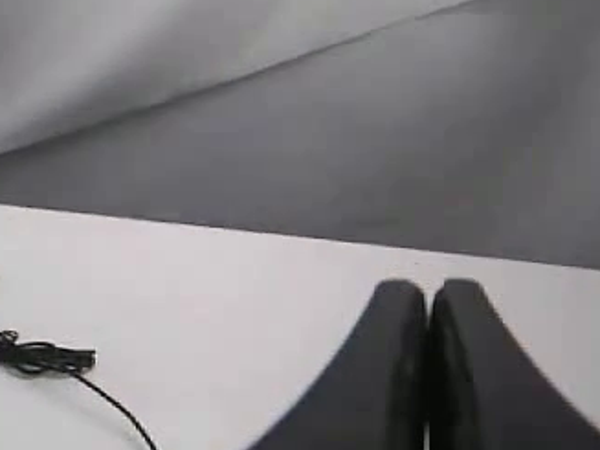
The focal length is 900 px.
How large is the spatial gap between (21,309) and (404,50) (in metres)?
0.468

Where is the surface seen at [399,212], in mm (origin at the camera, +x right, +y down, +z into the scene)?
(110, -14, 1002)

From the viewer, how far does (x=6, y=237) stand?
758 millimetres

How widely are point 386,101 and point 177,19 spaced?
0.793 feet

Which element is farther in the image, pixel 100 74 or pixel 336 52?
pixel 100 74

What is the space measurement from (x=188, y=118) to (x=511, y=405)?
3.135 feet

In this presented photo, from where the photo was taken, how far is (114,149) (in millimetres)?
1051

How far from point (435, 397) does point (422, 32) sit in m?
0.859

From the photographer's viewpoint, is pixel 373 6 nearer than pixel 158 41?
Yes

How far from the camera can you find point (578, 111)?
916 mm

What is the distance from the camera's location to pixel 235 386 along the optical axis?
1.927ft

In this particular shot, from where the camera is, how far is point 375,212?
1.008m

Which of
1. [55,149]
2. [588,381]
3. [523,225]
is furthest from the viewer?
[55,149]

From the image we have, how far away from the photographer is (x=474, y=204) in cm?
98.1

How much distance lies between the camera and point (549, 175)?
949mm

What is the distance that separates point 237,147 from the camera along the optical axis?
101.7cm

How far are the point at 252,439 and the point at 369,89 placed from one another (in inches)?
19.88

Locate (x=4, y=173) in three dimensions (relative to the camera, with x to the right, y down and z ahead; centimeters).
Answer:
(-33.4, -6.1, 109.0)

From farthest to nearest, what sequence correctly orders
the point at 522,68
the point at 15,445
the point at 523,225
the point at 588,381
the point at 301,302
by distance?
the point at 523,225 > the point at 522,68 > the point at 301,302 > the point at 588,381 > the point at 15,445

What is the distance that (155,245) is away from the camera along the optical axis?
2.453 ft

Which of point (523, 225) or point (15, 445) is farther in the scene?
point (523, 225)

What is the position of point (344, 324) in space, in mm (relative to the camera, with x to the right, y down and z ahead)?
(31, 69, 647)

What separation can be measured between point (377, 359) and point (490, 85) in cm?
87.1
